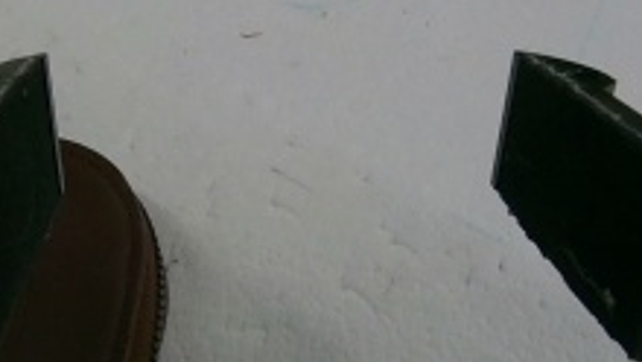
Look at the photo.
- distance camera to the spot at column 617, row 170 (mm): 88
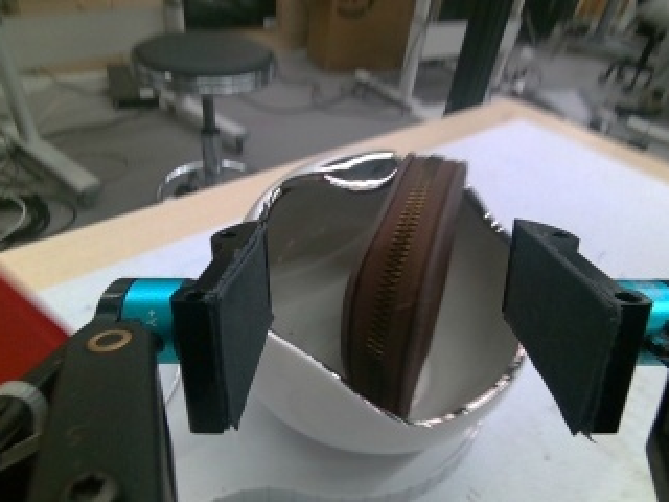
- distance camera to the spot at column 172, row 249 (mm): 315
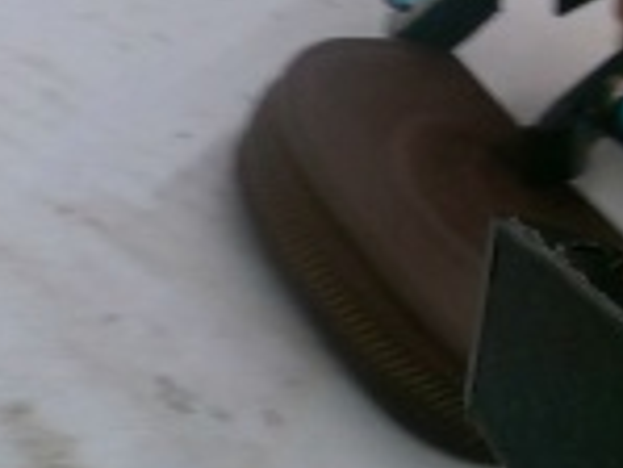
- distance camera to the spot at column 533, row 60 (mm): 355
